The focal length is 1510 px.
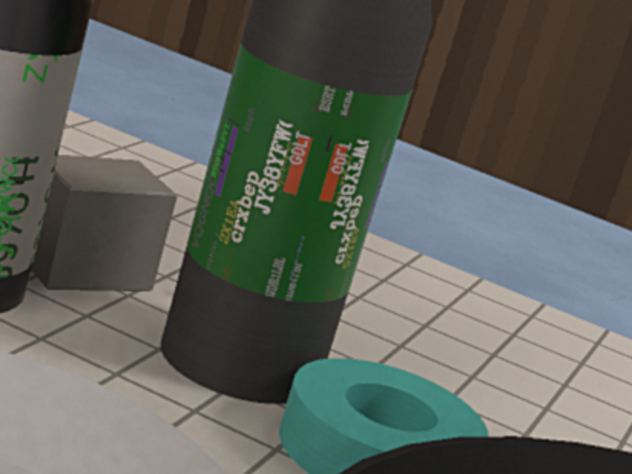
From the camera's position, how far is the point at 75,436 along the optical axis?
1.446ft

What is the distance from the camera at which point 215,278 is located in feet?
1.679

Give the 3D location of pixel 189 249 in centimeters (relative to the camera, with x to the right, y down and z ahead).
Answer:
(-4.4, 0.4, 52.5)

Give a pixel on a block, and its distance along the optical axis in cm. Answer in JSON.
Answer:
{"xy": [103, 226], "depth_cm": 56.1}

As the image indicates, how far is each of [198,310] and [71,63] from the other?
0.095m

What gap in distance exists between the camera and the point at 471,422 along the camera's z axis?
0.510 metres

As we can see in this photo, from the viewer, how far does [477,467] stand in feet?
1.425

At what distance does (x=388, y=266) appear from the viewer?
69.1 cm

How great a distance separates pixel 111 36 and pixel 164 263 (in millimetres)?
365

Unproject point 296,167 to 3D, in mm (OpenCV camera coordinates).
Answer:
(-6, -23, 493)

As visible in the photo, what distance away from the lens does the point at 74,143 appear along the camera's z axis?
0.729 meters

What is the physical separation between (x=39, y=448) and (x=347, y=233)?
0.132m

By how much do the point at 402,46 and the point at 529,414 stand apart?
0.167 metres

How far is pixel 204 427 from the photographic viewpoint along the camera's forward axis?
0.495 meters

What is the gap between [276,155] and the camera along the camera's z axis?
493 millimetres
